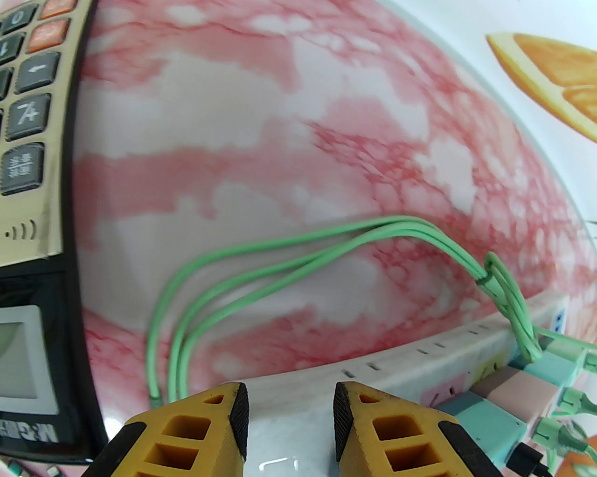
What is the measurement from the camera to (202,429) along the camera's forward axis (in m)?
0.070

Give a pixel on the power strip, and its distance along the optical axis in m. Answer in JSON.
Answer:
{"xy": [420, 361], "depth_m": 0.123}

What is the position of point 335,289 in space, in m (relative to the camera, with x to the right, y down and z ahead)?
(0.020, 0.021, 0.135)

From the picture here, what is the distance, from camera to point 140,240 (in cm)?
10.6

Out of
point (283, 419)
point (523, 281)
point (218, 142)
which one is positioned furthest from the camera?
point (523, 281)

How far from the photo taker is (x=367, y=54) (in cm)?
13.8

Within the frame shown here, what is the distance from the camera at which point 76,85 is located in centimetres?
8.0

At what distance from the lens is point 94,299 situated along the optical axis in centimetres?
10.0

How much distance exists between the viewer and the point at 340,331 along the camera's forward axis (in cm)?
13.7

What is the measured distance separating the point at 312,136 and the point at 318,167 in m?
0.014

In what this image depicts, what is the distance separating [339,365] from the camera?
0.132 meters

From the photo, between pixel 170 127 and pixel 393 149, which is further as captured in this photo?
pixel 393 149

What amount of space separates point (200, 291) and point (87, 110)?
86 mm

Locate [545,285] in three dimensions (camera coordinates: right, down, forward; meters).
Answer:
(0.246, 0.044, 0.220)

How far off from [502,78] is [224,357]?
0.284 m

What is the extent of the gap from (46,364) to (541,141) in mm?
387

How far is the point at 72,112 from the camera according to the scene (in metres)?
0.080
